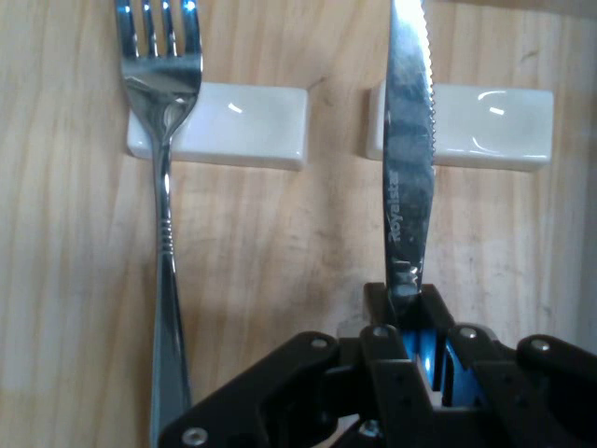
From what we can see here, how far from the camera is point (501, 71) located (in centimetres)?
25.9

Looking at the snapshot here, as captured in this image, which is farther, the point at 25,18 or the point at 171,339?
the point at 25,18

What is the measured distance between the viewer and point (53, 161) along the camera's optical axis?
255 millimetres

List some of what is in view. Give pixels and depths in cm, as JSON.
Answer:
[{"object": "knife", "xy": [409, 167], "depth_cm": 16.8}, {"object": "fork", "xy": [164, 187], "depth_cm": 23.3}]

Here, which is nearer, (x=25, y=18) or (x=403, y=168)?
(x=403, y=168)

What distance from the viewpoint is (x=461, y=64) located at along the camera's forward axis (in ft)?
0.852

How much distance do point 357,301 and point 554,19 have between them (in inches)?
6.26

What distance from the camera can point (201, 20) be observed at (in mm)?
262

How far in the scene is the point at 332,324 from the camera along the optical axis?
246mm

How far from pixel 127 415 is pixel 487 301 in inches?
6.37

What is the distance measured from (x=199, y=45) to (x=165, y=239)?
82 millimetres

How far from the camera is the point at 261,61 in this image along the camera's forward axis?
0.260m

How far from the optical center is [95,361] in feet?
0.800

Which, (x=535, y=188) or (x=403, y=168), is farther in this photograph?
(x=535, y=188)

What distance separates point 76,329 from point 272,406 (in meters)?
0.159

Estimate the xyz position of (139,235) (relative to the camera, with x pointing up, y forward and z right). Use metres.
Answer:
(-0.005, 0.250, -0.071)

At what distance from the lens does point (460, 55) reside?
0.854 ft

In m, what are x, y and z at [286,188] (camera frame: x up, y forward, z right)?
(0.016, 0.253, -0.006)
